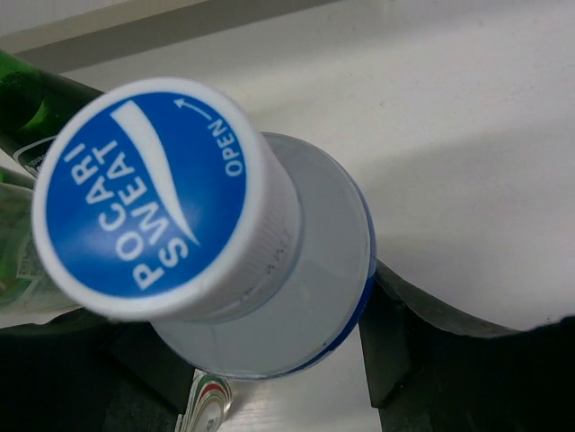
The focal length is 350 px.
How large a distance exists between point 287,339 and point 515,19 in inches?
11.54

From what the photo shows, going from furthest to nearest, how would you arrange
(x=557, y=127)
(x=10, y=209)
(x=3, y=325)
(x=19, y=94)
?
(x=3, y=325), (x=557, y=127), (x=10, y=209), (x=19, y=94)

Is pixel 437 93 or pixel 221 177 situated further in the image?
pixel 437 93

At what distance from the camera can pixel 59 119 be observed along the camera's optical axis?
0.13 m

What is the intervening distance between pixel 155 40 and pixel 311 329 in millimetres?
312

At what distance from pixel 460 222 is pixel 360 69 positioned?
0.443 feet

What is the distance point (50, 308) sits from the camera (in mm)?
184

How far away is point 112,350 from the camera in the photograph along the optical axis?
0.230 ft

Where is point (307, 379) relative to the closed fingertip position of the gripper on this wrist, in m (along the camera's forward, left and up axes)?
(0.075, -0.013, -0.087)

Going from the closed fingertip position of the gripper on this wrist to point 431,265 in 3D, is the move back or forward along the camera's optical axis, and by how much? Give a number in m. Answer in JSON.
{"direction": "forward", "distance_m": 0.079}

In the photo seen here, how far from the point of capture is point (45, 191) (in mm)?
57

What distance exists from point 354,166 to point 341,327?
17.6 cm

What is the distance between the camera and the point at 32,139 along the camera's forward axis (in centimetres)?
12.7

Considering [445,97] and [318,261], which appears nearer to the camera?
[318,261]

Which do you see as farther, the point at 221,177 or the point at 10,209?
the point at 10,209

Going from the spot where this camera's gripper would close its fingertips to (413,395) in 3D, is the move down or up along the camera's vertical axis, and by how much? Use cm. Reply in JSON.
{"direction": "down", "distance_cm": 1.9}

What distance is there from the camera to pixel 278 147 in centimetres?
10.3

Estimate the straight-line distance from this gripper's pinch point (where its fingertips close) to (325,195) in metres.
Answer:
0.06

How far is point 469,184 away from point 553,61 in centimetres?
10.8

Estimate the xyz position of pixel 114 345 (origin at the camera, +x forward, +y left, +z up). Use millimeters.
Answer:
(71, 36, -26)

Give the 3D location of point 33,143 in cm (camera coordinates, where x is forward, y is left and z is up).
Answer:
(12.8, 9.6, 2.6)

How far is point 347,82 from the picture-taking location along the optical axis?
10.55 inches

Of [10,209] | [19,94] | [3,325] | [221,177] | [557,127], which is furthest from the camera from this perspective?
[3,325]

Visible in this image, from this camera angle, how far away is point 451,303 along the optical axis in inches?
8.70

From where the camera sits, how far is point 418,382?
0.07 metres

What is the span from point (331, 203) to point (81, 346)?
0.06 meters

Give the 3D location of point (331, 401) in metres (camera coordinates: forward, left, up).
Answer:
(0.219, -0.023, -0.117)
